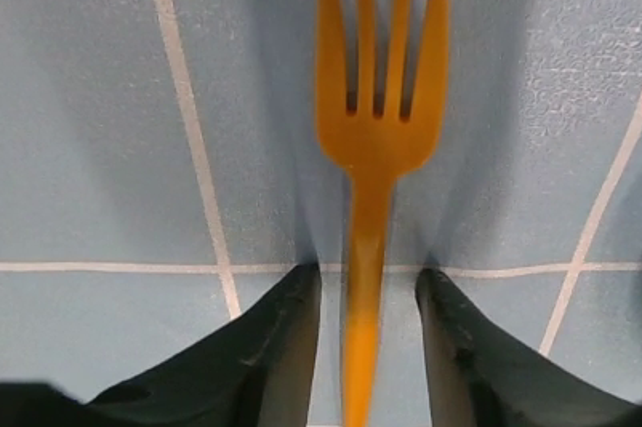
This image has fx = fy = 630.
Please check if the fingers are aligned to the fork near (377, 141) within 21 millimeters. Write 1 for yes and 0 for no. 0
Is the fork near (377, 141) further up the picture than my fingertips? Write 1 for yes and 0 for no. 1
